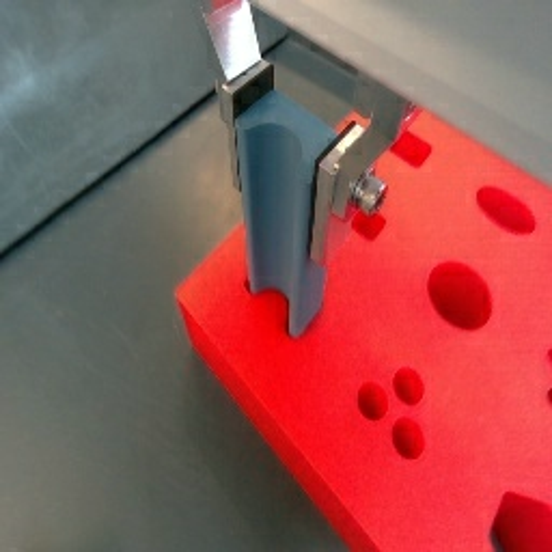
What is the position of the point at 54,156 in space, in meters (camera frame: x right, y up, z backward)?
(-0.183, 0.077, -0.284)

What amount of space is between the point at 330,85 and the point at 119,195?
23.4 cm

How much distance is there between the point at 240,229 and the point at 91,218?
0.491 ft

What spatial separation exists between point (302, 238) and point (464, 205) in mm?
146

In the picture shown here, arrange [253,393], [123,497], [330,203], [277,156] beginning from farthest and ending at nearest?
1. [123,497]
2. [253,393]
3. [277,156]
4. [330,203]

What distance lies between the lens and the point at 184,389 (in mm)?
219

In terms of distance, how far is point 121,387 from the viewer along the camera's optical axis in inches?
8.68

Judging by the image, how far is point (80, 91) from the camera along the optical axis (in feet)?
0.97

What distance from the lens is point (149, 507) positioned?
19.0cm

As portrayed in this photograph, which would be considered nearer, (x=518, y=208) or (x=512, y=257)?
(x=512, y=257)

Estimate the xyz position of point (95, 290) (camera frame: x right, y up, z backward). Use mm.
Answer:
(-131, -8, -253)

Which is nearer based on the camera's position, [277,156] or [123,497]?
[277,156]

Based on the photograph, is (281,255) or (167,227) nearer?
(281,255)

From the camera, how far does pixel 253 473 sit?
197 millimetres

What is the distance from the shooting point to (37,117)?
27.9 centimetres

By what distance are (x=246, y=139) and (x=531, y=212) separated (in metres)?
0.20

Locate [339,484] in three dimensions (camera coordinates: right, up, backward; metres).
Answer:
(0.031, -0.070, -0.149)

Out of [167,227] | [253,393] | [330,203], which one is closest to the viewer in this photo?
[330,203]

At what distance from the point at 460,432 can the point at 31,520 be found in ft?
0.76

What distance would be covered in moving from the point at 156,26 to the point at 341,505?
1.147 ft

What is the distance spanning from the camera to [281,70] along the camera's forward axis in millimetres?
380

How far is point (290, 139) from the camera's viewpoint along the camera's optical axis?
130 millimetres

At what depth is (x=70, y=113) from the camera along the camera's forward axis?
0.29 meters
